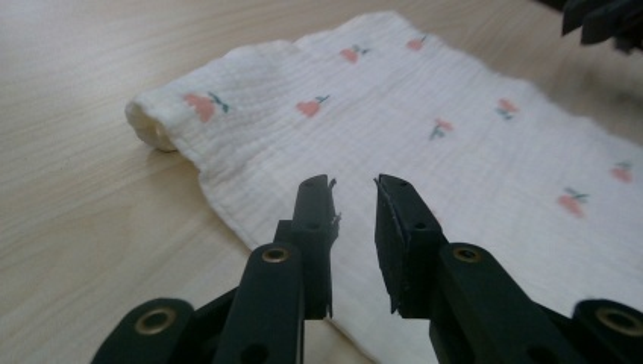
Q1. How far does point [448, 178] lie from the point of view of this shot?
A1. ~20.7 cm

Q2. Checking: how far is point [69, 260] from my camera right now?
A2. ~13.4 cm

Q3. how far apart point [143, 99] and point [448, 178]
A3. ~17.5 cm

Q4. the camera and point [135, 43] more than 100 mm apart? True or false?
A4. True

